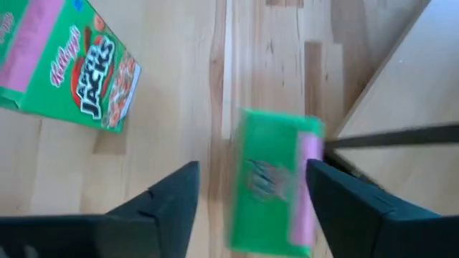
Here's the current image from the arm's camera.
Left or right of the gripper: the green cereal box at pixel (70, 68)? Left, no doubt.
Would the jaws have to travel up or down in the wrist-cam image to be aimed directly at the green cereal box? Up, in the camera frame.
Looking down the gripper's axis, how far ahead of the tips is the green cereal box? The green cereal box: 4.5 centimetres.
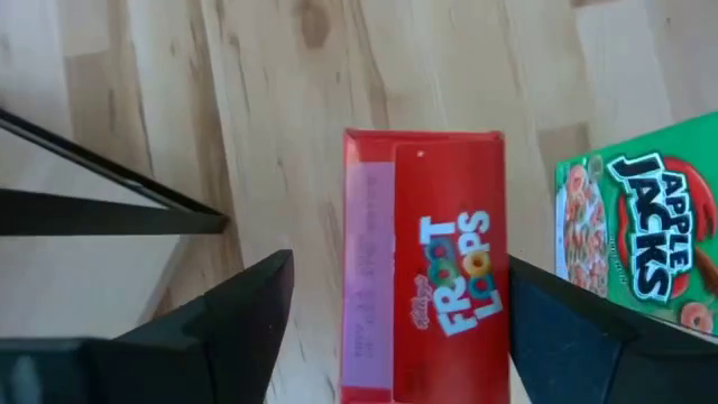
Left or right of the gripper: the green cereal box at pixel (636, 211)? Right, no doubt.
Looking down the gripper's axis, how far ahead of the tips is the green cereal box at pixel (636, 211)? The green cereal box at pixel (636, 211): 4.1 centimetres.
